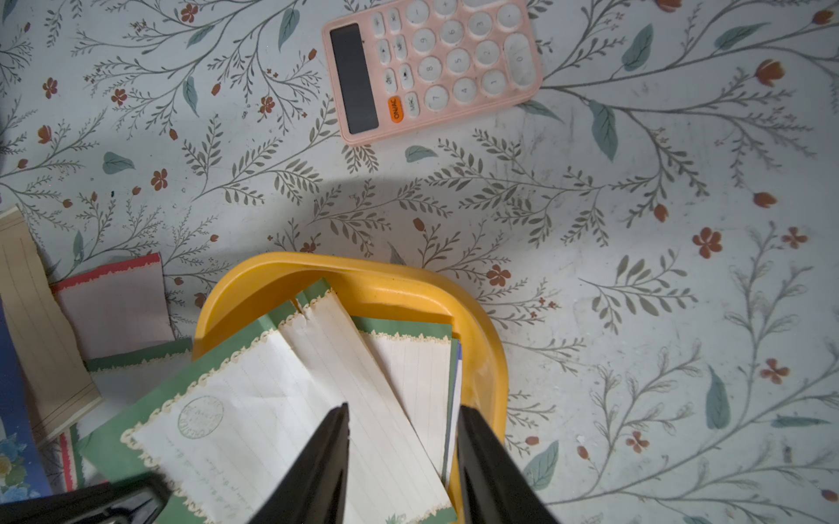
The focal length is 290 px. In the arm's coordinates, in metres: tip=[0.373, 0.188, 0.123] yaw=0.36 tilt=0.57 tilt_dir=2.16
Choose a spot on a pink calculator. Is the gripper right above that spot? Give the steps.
Pink calculator: at (429, 62)
Where the gripper would land: (430, 354)
Gap right in the image: about -0.001 m
Gap up in the image: about 0.183 m
Image right, in the arm's axes = (cos(yaw), sin(yaw)) = (cos(0.36), sin(0.36)) = (0.936, 0.352)
Image up, in the arm's axes = (-sin(yaw), cos(yaw)) = (-0.352, 0.936)
Move = gap right * image right + gap up * image up = -0.001 * (0.936, 0.352) + 0.183 * (-0.352, 0.936) = (-0.065, 0.171) m
Target = tip + move = (0.373, 0.188) + (-0.065, 0.171) = (0.308, 0.359) m
Length of the move = sqrt((-0.065)^2 + 0.171^2) = 0.183 m
Lined up (within 0.02 m)? 0.183 >= 0.02, so no
